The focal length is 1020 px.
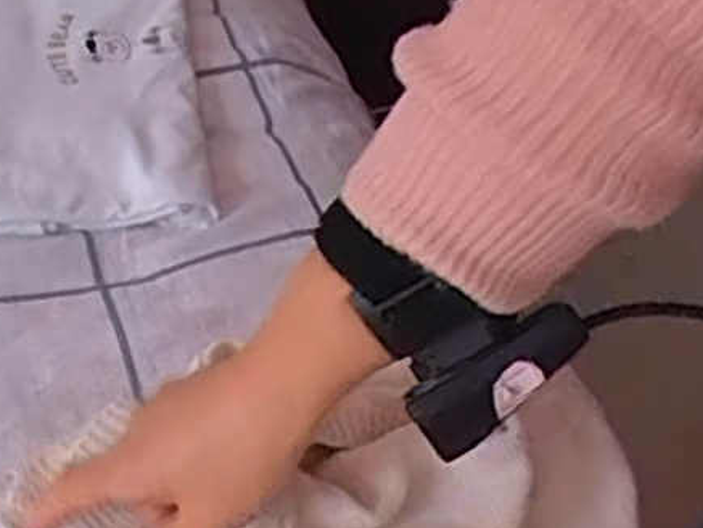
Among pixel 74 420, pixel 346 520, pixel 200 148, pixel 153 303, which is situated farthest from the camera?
pixel 200 148

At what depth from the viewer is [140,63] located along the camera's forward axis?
0.670 metres

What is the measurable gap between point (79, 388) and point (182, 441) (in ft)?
0.434

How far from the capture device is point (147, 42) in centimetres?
68.8

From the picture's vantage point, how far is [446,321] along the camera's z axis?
0.370 m

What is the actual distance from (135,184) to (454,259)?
29.1 cm

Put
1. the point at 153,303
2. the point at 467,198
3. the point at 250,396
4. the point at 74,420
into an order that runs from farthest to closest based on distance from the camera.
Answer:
the point at 153,303 → the point at 74,420 → the point at 250,396 → the point at 467,198

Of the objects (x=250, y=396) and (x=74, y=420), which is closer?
(x=250, y=396)

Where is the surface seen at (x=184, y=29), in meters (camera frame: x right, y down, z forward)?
(-0.115, -0.160, 0.700)

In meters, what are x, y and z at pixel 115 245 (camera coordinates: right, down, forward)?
(-0.136, -0.011, 0.577)

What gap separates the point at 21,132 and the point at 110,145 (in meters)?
0.055

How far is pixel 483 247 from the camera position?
1.125ft

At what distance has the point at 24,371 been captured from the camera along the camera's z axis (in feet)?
1.630

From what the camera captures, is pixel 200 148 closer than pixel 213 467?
No

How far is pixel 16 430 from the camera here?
1.568 ft

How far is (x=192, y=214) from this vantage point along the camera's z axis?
59.4cm

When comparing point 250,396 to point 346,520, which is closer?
point 250,396

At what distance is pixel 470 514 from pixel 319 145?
0.966ft

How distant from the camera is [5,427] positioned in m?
0.476

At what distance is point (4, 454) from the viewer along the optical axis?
1.527 feet

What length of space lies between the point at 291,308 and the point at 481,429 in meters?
0.084

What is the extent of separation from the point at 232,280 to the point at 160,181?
0.074 metres

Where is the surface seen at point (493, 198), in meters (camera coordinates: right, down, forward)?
(0.043, -0.020, 0.337)
